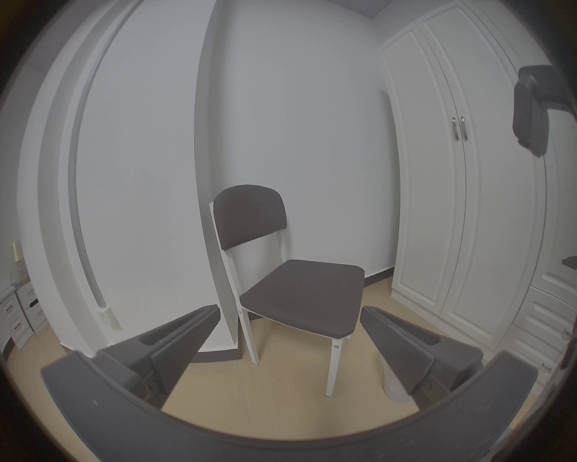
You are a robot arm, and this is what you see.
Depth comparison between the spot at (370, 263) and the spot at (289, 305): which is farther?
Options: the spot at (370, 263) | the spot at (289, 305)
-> the spot at (370, 263)
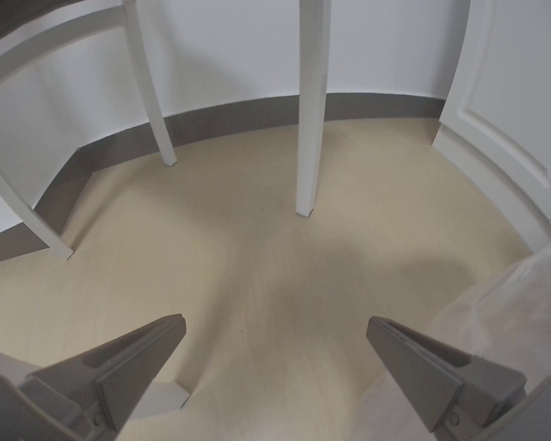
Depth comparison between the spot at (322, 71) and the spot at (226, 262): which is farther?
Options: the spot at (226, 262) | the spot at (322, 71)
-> the spot at (226, 262)
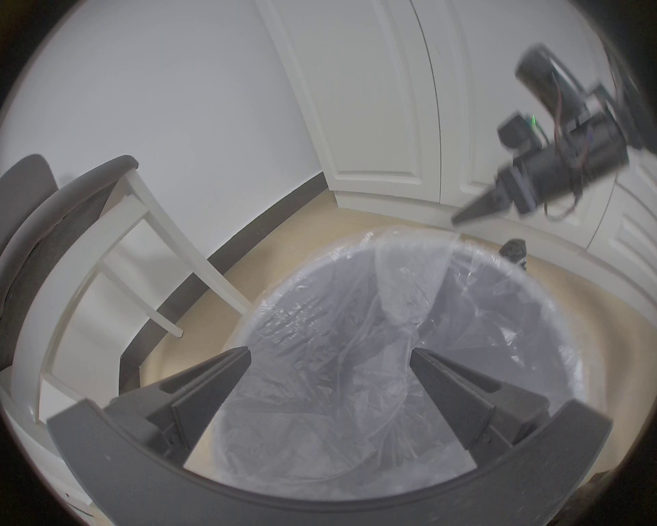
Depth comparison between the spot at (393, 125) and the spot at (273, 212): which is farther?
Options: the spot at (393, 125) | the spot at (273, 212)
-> the spot at (273, 212)
